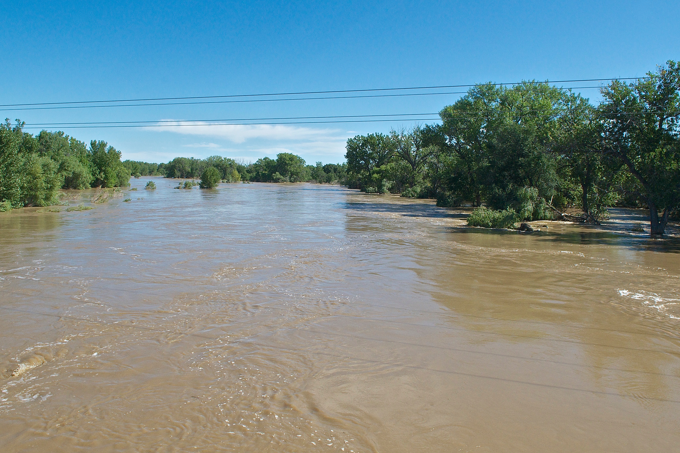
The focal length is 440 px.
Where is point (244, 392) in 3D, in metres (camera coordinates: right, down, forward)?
(-1.09, 1.89, 4.99)

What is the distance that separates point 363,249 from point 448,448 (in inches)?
443

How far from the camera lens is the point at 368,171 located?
243ft

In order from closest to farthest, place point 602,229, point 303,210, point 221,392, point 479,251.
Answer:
point 221,392
point 479,251
point 602,229
point 303,210

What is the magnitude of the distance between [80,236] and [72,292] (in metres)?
9.53

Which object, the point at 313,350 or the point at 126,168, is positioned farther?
the point at 126,168

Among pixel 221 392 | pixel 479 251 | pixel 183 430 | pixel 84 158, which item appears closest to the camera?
pixel 183 430

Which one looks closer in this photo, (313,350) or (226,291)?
(313,350)

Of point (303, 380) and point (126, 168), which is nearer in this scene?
point (303, 380)

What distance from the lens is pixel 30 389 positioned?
4.94 metres

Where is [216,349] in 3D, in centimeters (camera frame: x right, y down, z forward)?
(-174, 173, 619)

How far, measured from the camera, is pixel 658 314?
8.18 meters

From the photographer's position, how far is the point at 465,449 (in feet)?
13.4

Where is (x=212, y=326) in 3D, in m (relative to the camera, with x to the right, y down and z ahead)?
(-2.08, 1.62, 7.13)

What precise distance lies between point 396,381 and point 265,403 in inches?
63.9

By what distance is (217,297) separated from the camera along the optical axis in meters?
8.76

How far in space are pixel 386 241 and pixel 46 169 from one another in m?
27.7

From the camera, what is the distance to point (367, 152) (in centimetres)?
7384

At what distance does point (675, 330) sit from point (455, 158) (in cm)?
3010

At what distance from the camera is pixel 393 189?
66.0m

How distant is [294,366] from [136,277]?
246 inches

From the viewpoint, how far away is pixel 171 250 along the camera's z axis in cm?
1410

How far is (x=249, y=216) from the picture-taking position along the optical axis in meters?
27.6
